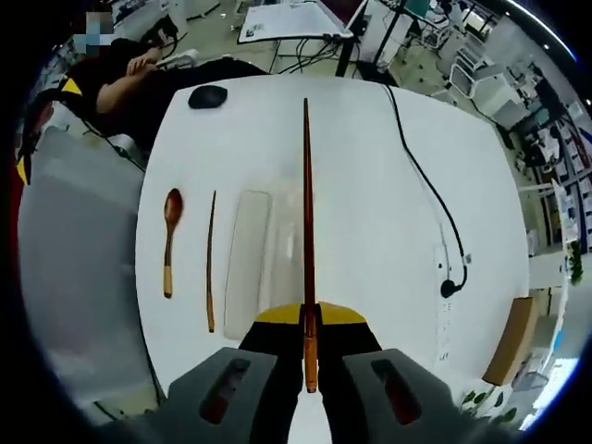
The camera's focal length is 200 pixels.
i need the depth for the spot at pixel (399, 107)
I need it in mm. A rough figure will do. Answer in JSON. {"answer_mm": 401}
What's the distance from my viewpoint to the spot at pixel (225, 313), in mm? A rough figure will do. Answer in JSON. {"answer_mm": 255}
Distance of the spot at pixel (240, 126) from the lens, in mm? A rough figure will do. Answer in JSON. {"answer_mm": 339}
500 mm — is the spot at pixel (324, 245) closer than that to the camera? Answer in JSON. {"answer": true}
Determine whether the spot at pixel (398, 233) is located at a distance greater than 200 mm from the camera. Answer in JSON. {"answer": true}
